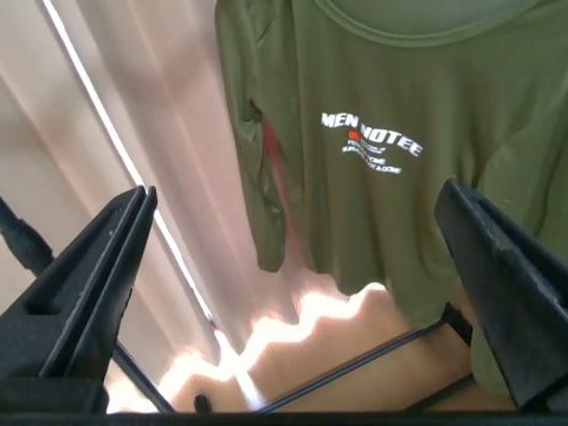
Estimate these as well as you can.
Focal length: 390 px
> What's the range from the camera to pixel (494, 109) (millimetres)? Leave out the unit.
431
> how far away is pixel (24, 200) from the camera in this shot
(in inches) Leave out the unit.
26.6
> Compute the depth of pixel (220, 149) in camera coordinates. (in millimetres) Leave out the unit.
792
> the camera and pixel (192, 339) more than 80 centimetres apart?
Yes.
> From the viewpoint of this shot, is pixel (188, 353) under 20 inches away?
No.
